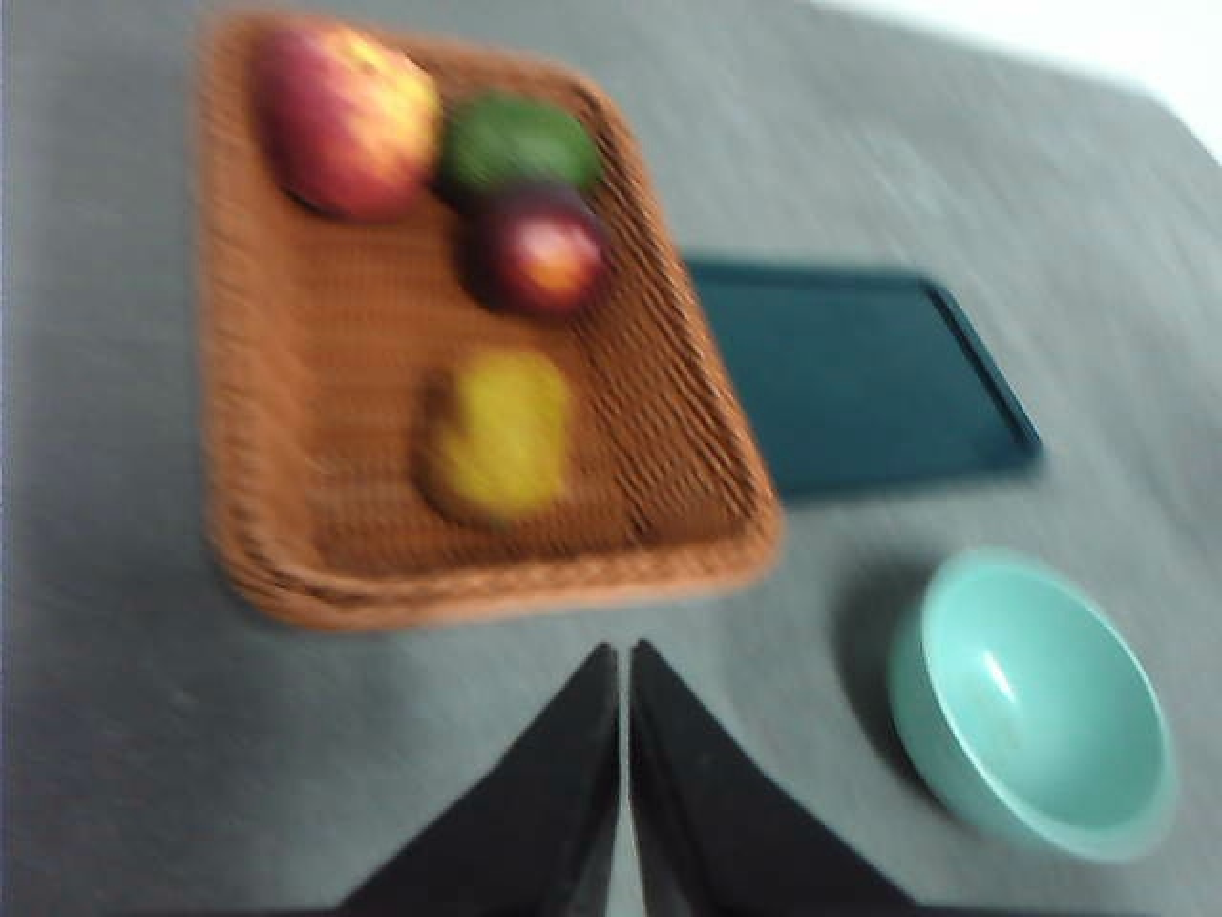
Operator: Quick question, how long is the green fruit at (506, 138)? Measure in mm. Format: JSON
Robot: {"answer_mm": 68}
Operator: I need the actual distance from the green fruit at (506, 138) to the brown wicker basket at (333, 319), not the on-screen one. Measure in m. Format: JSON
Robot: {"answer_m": 0.116}
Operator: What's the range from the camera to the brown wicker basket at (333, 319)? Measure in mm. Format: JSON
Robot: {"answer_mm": 365}
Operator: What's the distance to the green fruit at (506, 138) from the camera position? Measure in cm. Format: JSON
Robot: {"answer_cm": 39.7}
